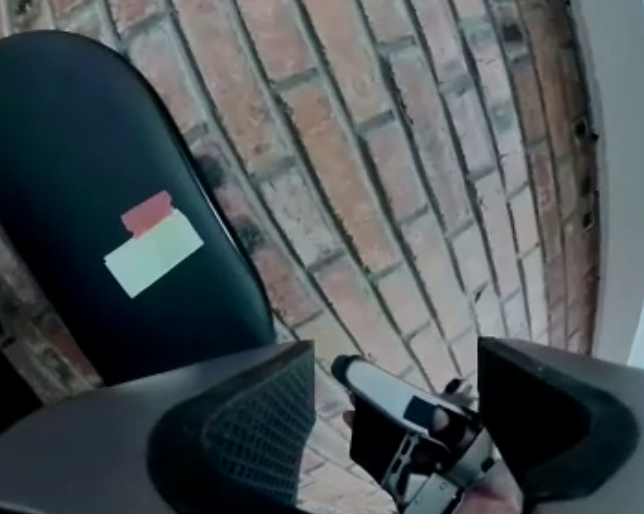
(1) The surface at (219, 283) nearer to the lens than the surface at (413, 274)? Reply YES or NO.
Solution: YES
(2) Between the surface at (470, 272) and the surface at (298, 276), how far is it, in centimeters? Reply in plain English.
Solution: Approximately 24.2 centimetres.
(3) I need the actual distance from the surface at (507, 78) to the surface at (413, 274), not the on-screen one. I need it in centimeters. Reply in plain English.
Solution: approx 29.1 centimetres
